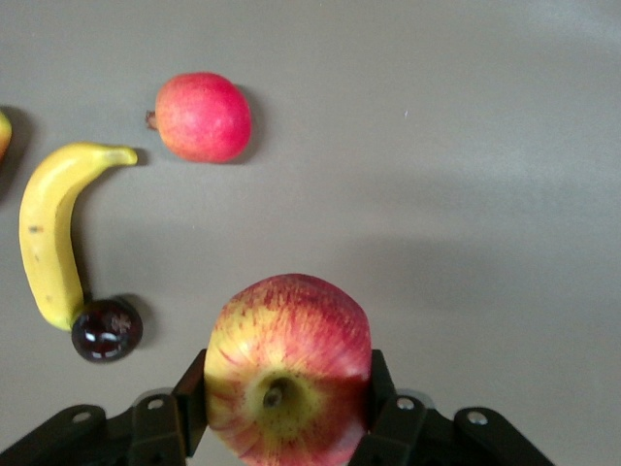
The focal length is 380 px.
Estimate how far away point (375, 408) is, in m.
0.126
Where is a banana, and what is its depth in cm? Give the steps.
Location: (65, 172)
Edge pixels: (35, 297), (93, 142)
Span in the image = √((93 - 35)² + (297 - 142)²) = 165 px
Real span ≈ 15.6 cm
Distance = focal length × real span / span in the image = 380 × 15.6 / 165 = 35.9 cm
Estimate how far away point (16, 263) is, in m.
0.383
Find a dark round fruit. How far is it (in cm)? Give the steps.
Location: (107, 332)
Edge pixels: (102, 300), (112, 361)
Span in the image = √((112 - 102)² + (361 - 300)²) = 62 px
Real span ≈ 5.7 cm
Distance = focal length × real span / span in the image = 380 × 5.7 / 62 = 34.9 cm
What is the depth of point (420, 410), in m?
0.111
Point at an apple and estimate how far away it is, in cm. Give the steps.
Location: (287, 358)
Edge pixels: (204, 369), (370, 369)
Span in the image = 370 - 204 = 166 px
Real span ≈ 6.1 cm
Distance = focal length × real span / span in the image = 380 × 6.1 / 166 = 14.0 cm
